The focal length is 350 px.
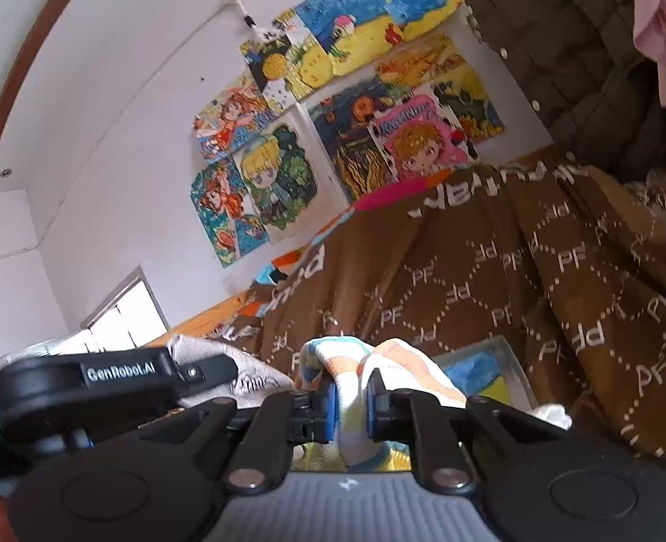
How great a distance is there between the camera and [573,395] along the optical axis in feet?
0.668

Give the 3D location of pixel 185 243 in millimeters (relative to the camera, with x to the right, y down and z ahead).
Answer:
(-616, -119, 1365)

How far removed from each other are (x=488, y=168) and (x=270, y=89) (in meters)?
0.838

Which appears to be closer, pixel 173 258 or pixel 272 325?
pixel 272 325

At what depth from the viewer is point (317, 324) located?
53.0 centimetres

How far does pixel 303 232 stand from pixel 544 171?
2.673ft

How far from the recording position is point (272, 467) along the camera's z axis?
57 mm

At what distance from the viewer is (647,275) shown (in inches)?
9.23

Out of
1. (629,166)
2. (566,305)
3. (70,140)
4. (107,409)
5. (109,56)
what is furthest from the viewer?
(70,140)

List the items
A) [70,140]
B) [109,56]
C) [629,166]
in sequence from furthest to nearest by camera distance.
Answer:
[70,140] > [109,56] > [629,166]

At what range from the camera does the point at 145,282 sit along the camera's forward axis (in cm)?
151.6

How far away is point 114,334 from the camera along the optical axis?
5.889 ft

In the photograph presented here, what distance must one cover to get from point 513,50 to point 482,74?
0.311m

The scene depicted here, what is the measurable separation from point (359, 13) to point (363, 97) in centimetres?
32.1

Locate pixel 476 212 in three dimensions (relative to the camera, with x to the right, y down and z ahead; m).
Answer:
(0.221, -0.092, 0.504)

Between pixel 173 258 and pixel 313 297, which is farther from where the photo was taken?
pixel 173 258

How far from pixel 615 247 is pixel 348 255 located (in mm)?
415

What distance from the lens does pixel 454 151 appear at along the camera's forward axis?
0.927 meters

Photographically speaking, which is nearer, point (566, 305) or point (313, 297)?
point (566, 305)

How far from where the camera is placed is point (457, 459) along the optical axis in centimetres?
5.7

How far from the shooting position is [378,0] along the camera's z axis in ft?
2.913

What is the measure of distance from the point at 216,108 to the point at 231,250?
55.2 cm

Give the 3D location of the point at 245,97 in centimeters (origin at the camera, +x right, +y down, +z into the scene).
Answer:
(-32.1, -62.9, 112.5)
